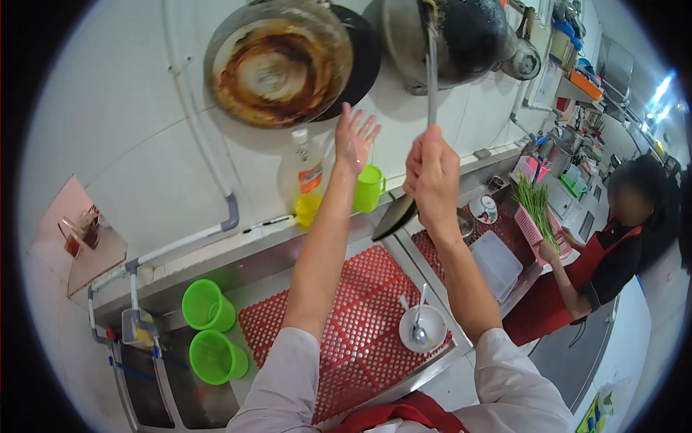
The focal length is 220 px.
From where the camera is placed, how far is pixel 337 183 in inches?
14.88

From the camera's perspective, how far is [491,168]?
103.6 cm

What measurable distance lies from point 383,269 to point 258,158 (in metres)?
0.552

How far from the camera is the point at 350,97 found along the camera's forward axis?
17.33 inches

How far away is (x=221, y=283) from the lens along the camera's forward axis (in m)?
0.669

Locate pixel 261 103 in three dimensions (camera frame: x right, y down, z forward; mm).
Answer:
(-167, -200, 319)

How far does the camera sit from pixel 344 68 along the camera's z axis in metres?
0.296

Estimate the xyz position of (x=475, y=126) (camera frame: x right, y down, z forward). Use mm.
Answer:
(512, -405, 812)

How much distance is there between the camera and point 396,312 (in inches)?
26.69

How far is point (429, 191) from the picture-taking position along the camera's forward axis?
0.724 feet

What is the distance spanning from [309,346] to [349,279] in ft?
1.689

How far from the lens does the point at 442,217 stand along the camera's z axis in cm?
23.2

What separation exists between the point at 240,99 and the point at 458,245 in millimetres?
403

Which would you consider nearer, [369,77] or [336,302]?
[369,77]

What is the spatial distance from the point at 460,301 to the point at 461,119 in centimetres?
74.2

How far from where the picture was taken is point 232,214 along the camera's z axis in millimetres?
495

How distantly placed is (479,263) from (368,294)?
444mm

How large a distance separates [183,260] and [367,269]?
65.5cm

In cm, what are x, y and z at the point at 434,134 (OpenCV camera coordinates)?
(8.0, -8.9, 21.4)
